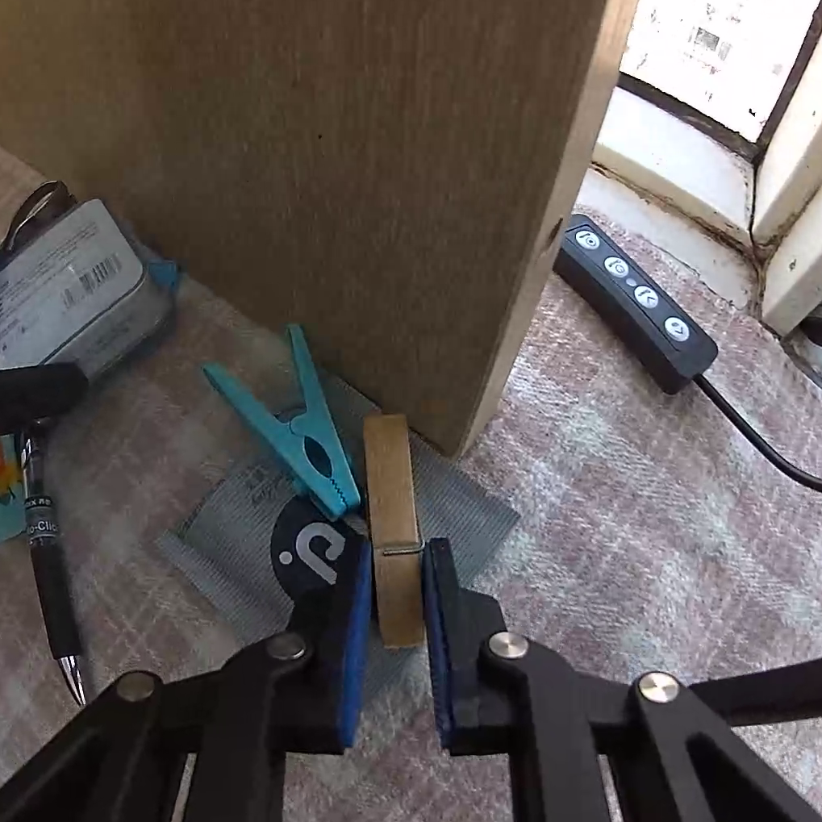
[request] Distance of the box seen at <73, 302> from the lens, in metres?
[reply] 0.130 m
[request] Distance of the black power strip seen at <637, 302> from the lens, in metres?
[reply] 0.133 m
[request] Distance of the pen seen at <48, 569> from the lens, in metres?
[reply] 0.126 m
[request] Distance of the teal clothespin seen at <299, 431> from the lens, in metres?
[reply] 0.124 m
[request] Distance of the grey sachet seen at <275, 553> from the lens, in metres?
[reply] 0.125 m
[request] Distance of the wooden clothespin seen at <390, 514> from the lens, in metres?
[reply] 0.119 m
